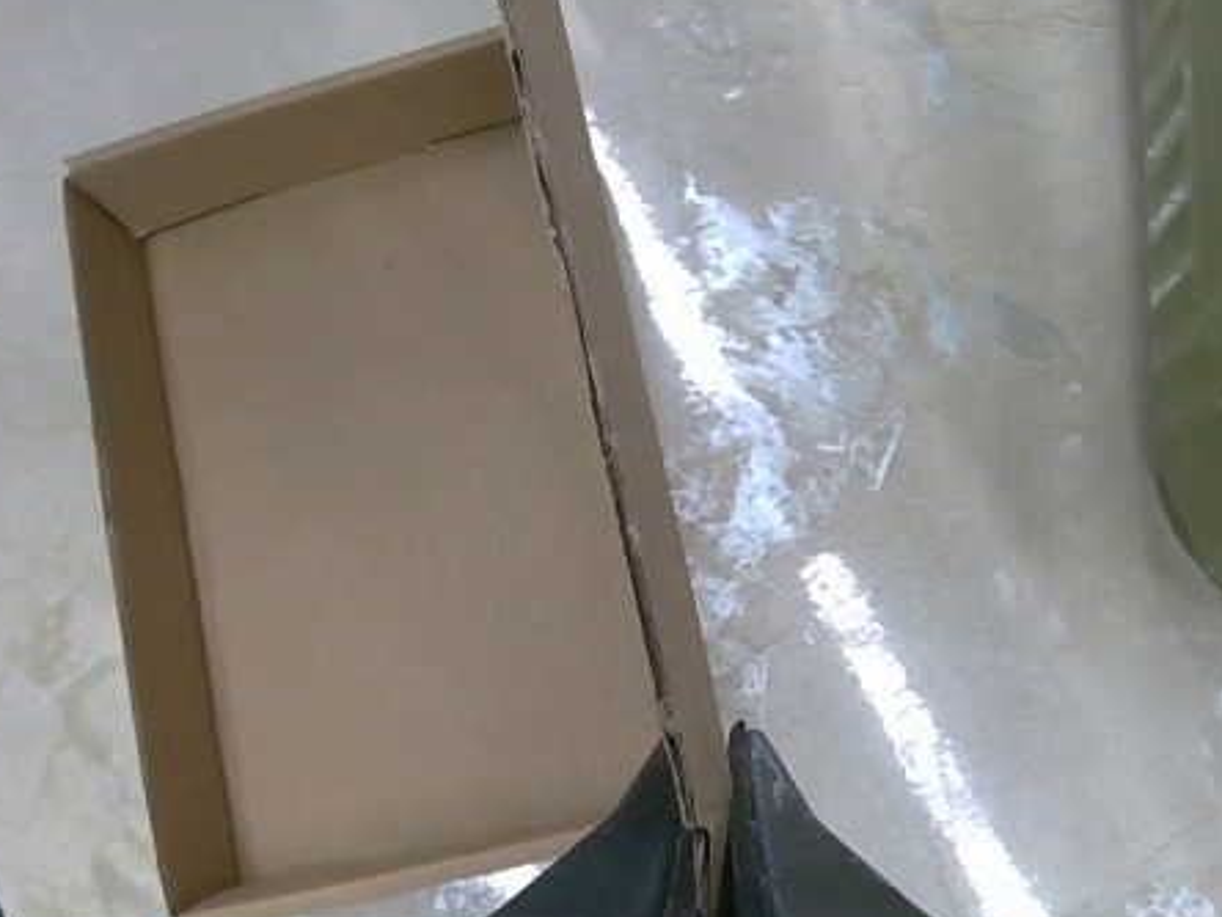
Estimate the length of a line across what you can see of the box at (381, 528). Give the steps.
True span ≈ 20.4 cm
Edges: (288, 91), (457, 877)
Span in the image = √((457 - 288)² + (877 - 91)²) = 804 px
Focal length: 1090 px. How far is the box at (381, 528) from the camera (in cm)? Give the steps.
Distance from the camera = focal length · true span / span in the image = 1090 · 20.4 / 804 = 27.7 cm
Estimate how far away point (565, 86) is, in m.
0.114
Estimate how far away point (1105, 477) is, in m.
0.301
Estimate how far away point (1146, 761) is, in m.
0.296
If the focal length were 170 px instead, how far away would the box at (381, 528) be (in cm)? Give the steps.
Distance from the camera = focal length · true span / span in the image = 170 · 20.4 / 804 = 4.3 cm
